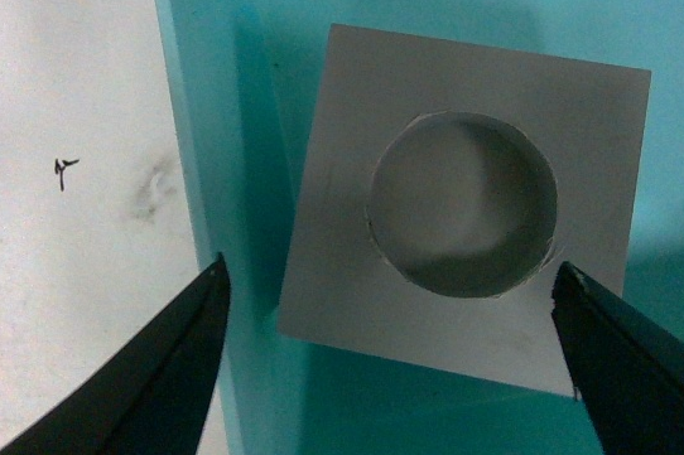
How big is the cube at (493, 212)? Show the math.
Actual size ~ 8.6 cm
Edge pixels: (303, 177), (627, 237)
Size in the image = sqrt((627 - 303)**2 + (237 - 177)**2) = 330 px
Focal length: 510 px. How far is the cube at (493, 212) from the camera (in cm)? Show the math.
Depth = focal length * actual size / size in the image = 510 * 8.6 / 330 = 13.3 cm
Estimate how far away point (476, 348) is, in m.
0.130
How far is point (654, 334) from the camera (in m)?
0.079
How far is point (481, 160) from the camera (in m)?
0.140
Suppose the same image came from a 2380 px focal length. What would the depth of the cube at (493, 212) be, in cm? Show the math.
Depth = focal length * actual size / size in the image = 2380 * 8.6 / 330 = 62.0 cm
